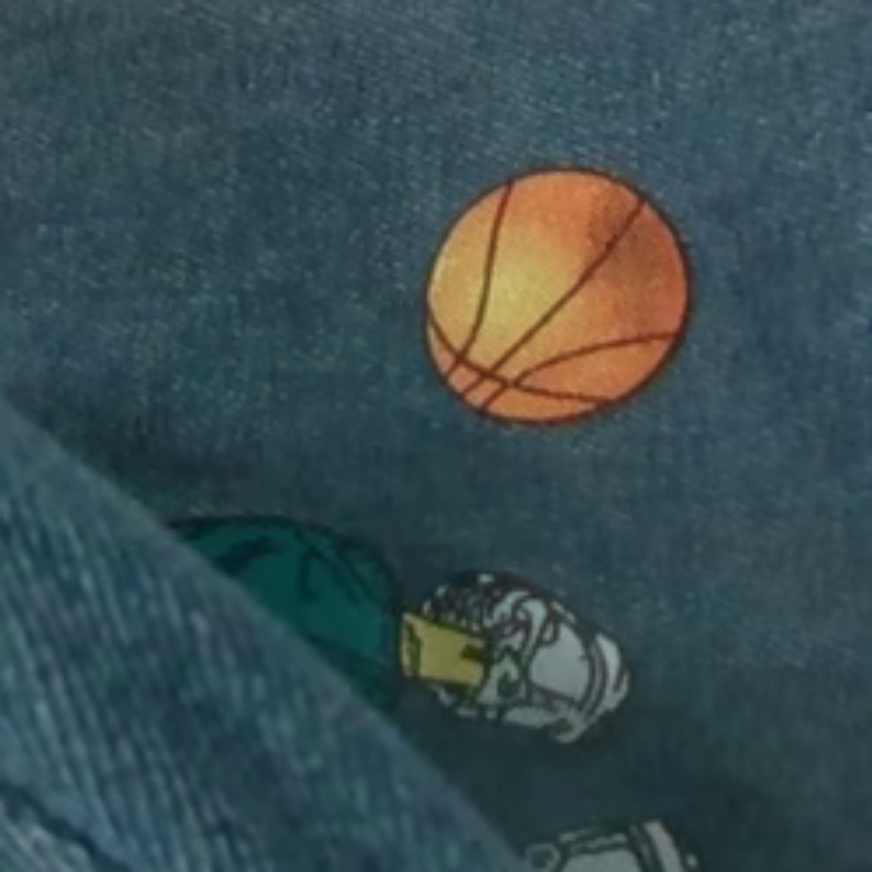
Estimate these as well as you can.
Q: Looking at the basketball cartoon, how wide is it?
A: 0.031 m
